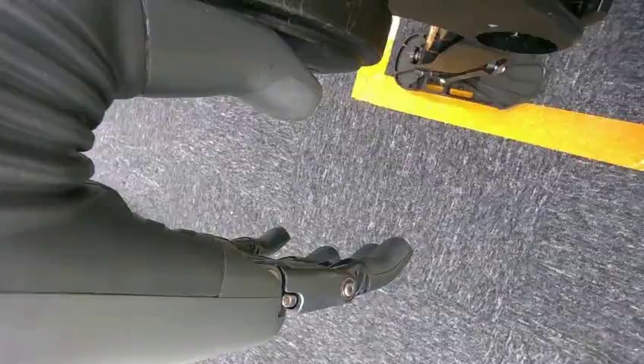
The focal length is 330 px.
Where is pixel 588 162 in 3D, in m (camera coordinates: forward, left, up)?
(0.465, -0.380, 0.031)

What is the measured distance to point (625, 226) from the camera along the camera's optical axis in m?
0.45

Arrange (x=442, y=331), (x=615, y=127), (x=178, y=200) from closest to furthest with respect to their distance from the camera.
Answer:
1. (x=615, y=127)
2. (x=442, y=331)
3. (x=178, y=200)

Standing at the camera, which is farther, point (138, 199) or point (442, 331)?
point (138, 199)

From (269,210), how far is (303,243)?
119 mm

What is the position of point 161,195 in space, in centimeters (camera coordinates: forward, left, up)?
(100.9, 49.7, -3.3)

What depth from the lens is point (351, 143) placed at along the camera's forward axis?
2.163 ft

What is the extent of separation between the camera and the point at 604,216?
46.0 cm

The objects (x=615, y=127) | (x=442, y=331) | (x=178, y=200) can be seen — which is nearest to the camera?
(x=615, y=127)

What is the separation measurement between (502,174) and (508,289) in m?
0.19

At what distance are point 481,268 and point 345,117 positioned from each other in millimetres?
371

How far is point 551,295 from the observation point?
500mm

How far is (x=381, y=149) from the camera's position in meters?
0.63

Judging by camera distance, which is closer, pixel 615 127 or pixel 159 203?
pixel 615 127

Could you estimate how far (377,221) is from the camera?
0.64 meters

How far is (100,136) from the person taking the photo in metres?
1.18

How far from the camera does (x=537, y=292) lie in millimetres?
510

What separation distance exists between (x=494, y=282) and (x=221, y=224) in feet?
2.13

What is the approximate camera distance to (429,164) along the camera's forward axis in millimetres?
582

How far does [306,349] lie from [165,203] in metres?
0.60

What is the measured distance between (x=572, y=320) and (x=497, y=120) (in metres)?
0.32

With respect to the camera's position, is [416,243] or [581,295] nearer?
[581,295]

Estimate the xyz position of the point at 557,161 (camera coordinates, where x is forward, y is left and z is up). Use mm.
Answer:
(485, -349, 35)
